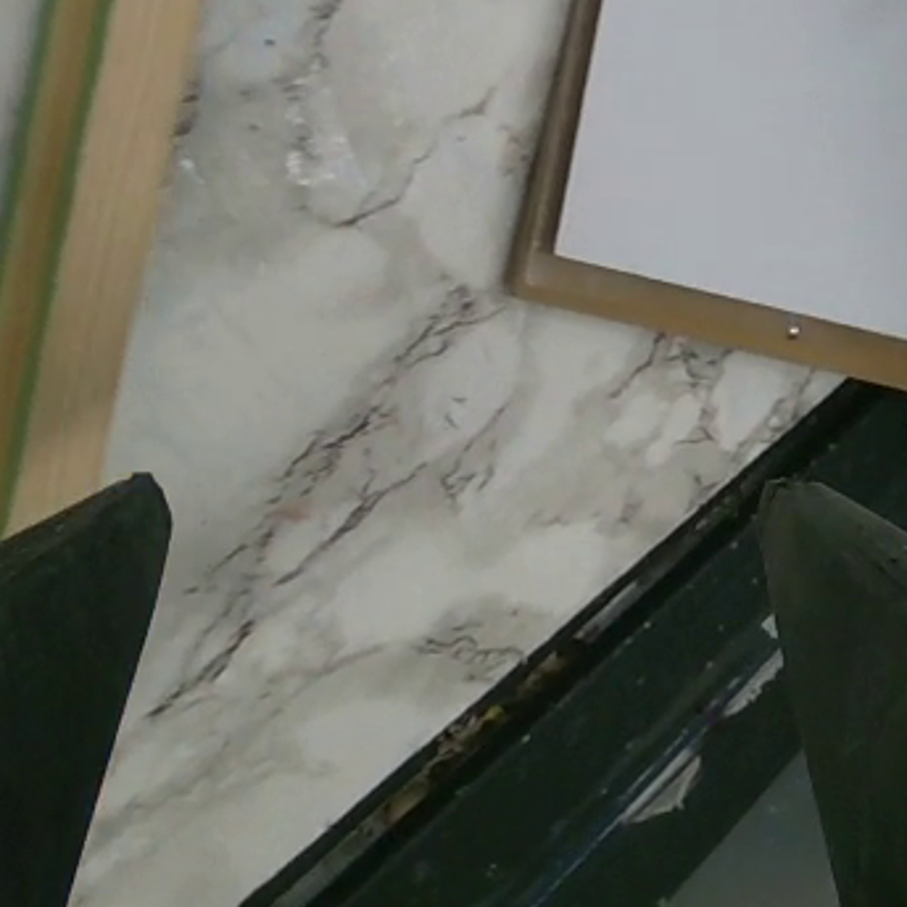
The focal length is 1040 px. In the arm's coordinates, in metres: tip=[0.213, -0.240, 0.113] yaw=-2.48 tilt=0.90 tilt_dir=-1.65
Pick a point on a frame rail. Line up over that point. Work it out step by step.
Frame rail: pixel (98, 130)
Going straight down, the gripper lands at: (192, 379)
Gap right in the image ≈ -0.022 m
Gap up in the image ≈ 0.054 m
Image right, in the arm's axes = (cos(yaw), sin(yaw)) = (cos(-2.48), sin(-2.48)) = (-0.789, -0.614)
Image up, in the arm's axes = (-sin(yaw), cos(yaw)) = (0.614, -0.789)
Move = gap right × image right + gap up × image up = -0.022 × (-0.789, -0.614) + 0.054 × (0.614, -0.789) = (0.051, -0.029) m
Target = tip + move = (0.213, -0.240) + (0.051, -0.029) = (0.264, -0.269) m
Distance to move = √(0.051² + (-0.029)²) = 0.059 m
Lined up before moving (within 0.02 m)? 0.059 ≥ 0.02, so no
